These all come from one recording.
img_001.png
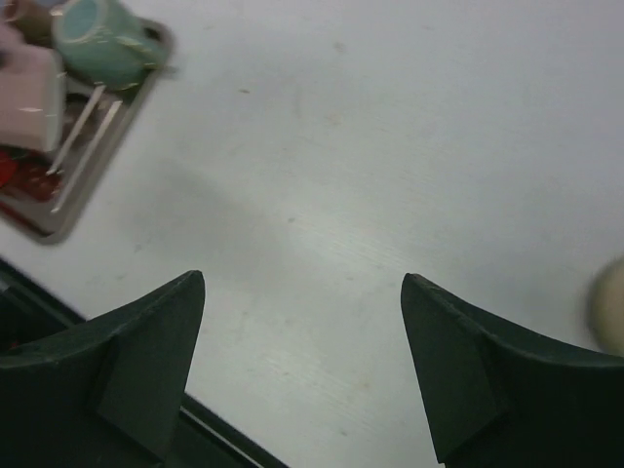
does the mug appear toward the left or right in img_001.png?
Left
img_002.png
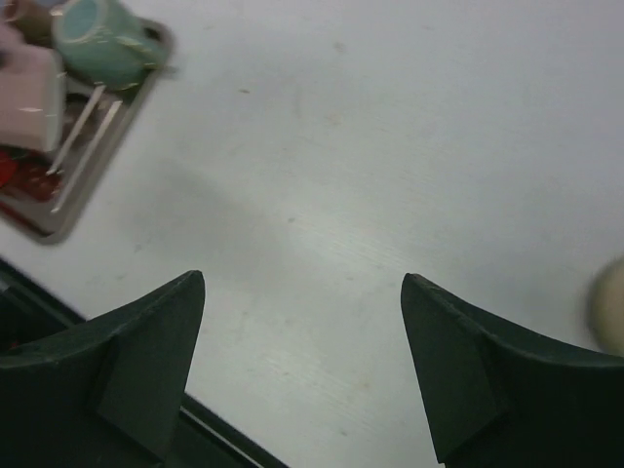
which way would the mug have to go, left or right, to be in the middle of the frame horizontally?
Right
